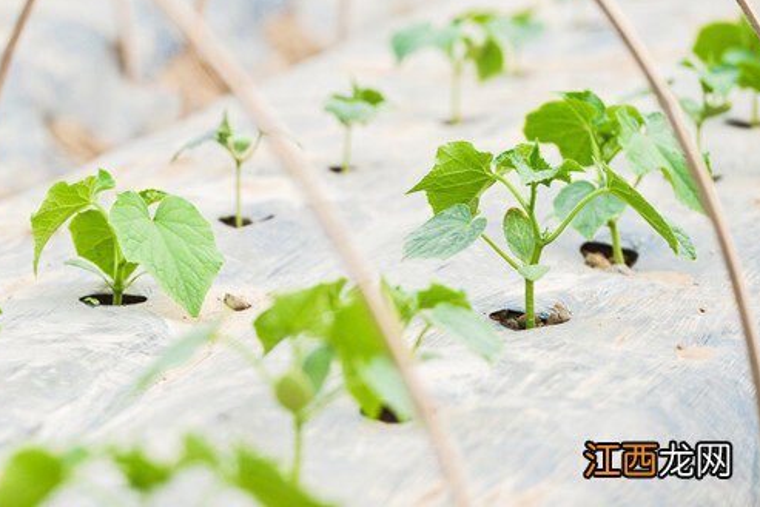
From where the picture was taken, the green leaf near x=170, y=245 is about 100.8 cm away.
